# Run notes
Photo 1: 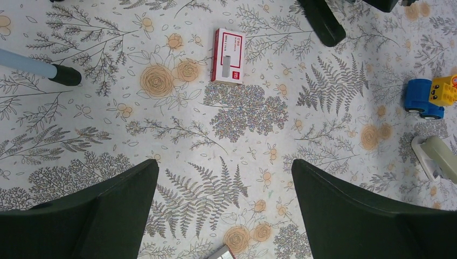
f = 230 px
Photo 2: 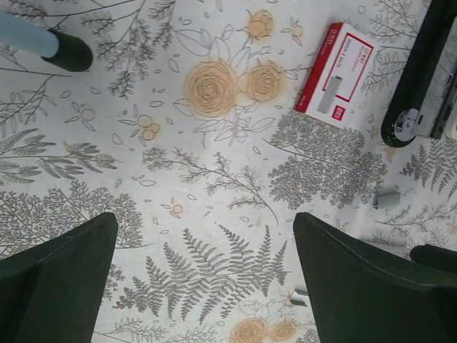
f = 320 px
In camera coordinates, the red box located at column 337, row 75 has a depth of 235 millimetres.
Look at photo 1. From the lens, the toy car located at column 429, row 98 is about 405 millimetres away.
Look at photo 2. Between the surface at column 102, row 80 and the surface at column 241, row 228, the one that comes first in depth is the surface at column 102, row 80.
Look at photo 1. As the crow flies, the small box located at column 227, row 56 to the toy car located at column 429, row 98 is 373 millimetres.
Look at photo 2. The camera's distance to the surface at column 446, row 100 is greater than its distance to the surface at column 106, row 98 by 52 millimetres.
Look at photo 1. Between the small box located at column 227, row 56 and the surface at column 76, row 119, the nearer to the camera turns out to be the surface at column 76, row 119.
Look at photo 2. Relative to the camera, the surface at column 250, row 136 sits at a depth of 245 millimetres.
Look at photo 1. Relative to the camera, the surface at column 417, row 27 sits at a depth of 449 millimetres.
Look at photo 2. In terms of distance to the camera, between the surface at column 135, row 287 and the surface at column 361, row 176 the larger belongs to the surface at column 361, row 176.
